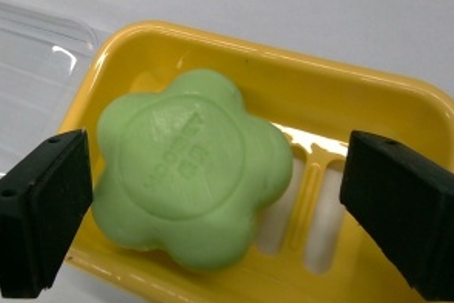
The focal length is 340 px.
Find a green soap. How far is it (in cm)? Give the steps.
Position in the image: (193, 168)
Opposite edges: (128, 249), (237, 88)
Apparent size = √((237 - 128)² + (249 - 88)²) = 194 px
True size ≈ 6.0 cm
Distance = focal length × true size / apparent size = 340 × 6.0 / 194 = 10.5 cm
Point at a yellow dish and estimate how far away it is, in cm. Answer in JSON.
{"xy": [393, 117], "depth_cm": 11.5}
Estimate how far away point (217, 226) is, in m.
0.093
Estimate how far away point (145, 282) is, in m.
0.099
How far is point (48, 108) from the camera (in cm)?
16.6
